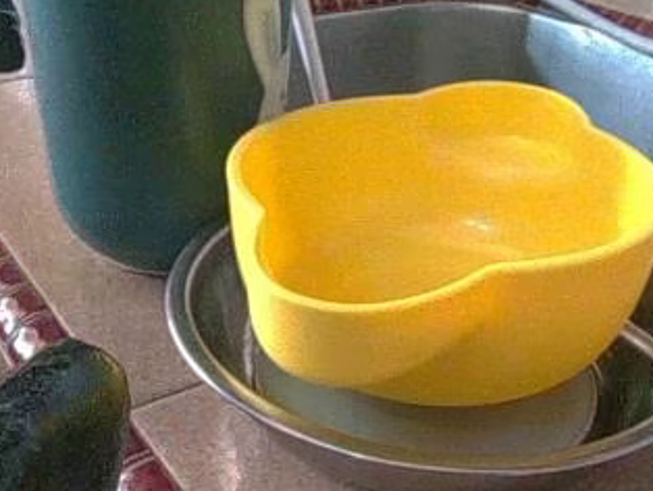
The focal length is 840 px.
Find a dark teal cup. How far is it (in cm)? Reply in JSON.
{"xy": [146, 75], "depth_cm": 23.3}
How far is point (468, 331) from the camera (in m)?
0.163
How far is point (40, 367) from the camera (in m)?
0.087
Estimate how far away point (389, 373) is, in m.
0.158
